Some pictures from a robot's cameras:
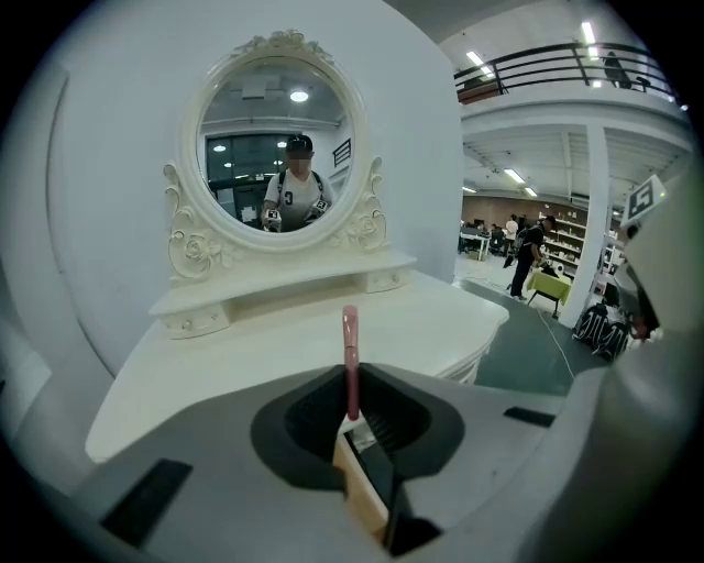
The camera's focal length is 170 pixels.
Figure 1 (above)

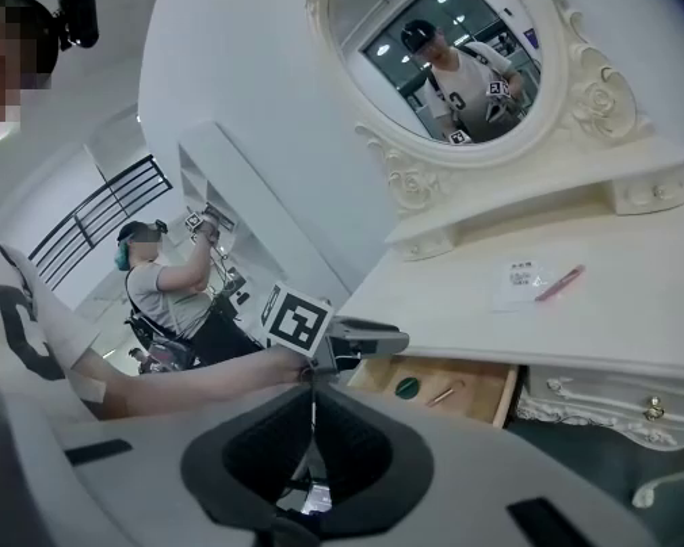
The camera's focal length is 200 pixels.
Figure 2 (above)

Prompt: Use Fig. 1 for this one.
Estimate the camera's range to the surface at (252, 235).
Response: 0.388 m.

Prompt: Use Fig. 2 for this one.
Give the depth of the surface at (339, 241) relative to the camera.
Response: Its depth is about 1.035 m.

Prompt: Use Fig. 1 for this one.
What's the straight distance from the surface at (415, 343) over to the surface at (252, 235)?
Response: It comes to 0.458 m.

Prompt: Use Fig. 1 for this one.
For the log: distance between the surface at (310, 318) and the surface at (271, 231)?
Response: Approximately 0.263 m.

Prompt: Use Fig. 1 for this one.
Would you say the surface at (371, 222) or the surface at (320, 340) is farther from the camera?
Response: The surface at (371, 222) is the farther one.

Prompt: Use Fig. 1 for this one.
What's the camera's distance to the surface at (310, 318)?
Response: That's 0.388 m.

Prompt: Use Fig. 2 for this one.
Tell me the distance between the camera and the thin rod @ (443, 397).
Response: 0.358 m from the camera.

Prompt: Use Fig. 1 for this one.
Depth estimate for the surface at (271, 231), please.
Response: Estimated at 0.424 m.

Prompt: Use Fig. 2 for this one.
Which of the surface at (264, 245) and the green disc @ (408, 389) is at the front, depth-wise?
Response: The green disc @ (408, 389) is nearer the lens.

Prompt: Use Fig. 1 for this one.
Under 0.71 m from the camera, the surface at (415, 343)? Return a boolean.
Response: True

